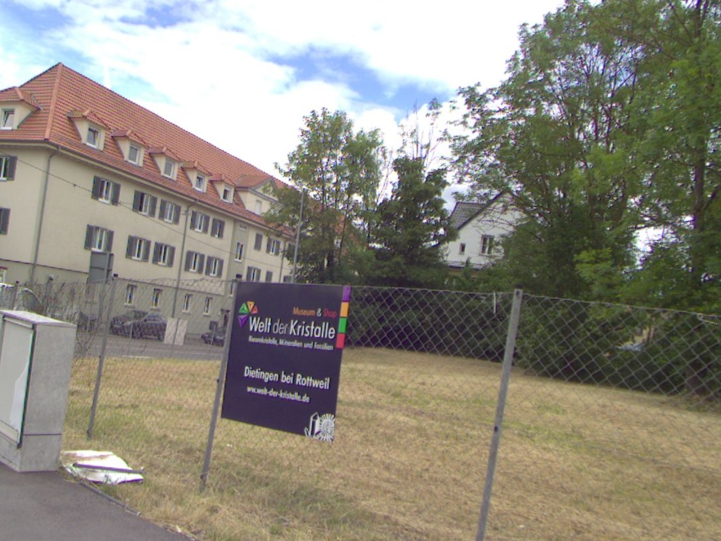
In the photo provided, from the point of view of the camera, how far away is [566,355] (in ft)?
93.9

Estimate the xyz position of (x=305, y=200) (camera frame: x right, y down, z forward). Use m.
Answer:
(-2.61, -3.14, 32.03)

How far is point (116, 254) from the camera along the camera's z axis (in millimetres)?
40869

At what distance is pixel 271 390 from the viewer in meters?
4.80

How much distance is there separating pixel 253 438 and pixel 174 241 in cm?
4153

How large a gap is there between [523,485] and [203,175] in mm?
46485

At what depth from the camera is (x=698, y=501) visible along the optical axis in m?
6.88

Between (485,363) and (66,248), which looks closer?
(485,363)

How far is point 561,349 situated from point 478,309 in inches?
336

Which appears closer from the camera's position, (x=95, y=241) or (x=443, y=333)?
(x=443, y=333)

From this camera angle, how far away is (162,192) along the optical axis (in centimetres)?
4446

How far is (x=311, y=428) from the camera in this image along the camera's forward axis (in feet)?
14.5

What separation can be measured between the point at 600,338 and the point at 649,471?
26.0 metres

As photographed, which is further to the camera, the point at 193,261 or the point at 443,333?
the point at 193,261

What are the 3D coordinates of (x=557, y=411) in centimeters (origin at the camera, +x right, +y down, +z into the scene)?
(340, 240, 1264)

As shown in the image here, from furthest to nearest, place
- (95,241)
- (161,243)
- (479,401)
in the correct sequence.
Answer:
(161,243)
(95,241)
(479,401)

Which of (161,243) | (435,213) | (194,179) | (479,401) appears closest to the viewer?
(479,401)

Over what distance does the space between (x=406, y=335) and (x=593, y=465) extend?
96.1ft

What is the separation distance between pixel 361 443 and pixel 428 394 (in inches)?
189

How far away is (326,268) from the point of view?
32906 millimetres

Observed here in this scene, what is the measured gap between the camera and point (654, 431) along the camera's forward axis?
11.7m

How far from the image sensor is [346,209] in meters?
33.6

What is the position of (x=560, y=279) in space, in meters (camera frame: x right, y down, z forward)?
(7.38, 0.38, 27.56)
